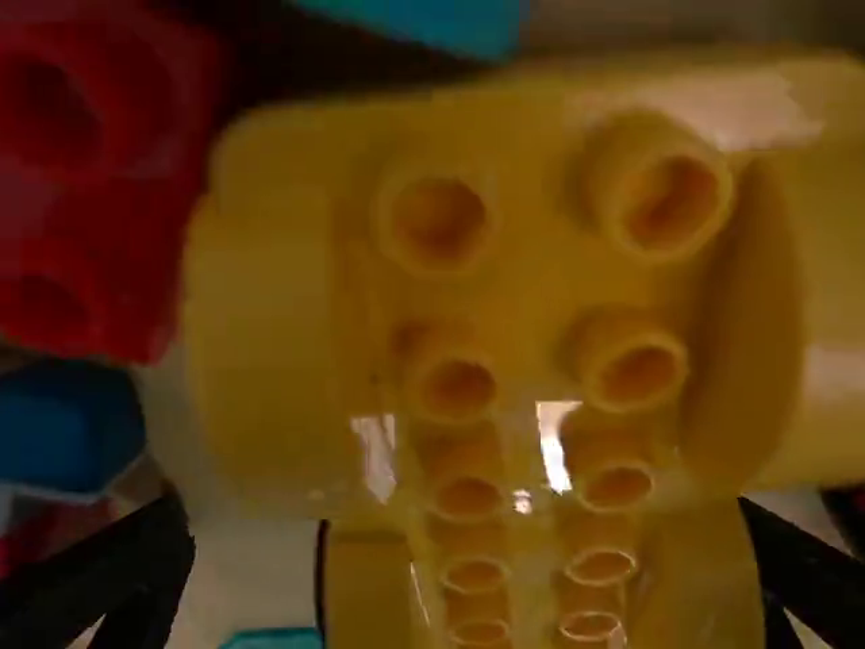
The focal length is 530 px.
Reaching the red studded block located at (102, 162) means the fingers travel 1.1 inches left, 2.6 inches up and 1.1 inches back.
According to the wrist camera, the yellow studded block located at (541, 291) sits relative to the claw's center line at 2.1 inches up.
